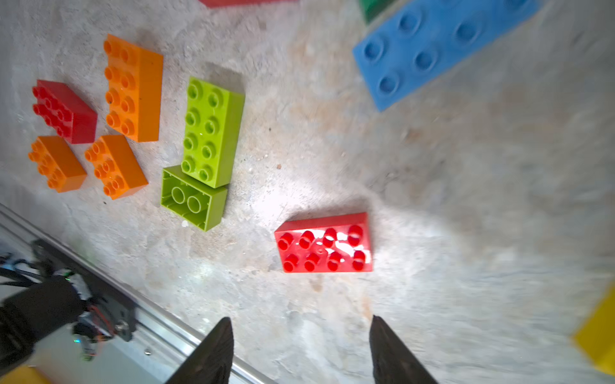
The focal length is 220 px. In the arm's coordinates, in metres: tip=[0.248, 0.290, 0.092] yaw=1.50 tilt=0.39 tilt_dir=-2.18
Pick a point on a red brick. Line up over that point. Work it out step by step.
Red brick: pixel (325, 244)
Where the gripper would land: (329, 257)
Offset right in the picture ≈ -0.003 m
Offset up in the picture ≈ 0.008 m
Picture right, in the arm's axes = (cos(yaw), sin(yaw)) = (cos(1.50), sin(1.50)) = (0.071, 0.997)
Picture up, in the arm's axes = (-sin(yaw), cos(yaw)) = (-0.997, 0.071)
Move = offset right × picture right + offset up × picture up = -0.003 × (0.071, 0.997) + 0.008 × (-0.997, 0.071) = (-0.008, -0.002) m
Target = tip + move = (0.248, 0.290) + (-0.008, -0.002) = (0.240, 0.288) m
Length of the move = √((-0.008)² + (-0.002)²) = 0.008 m
Lined up already (within 0.02 m)? 0.008 < 0.02, so yes
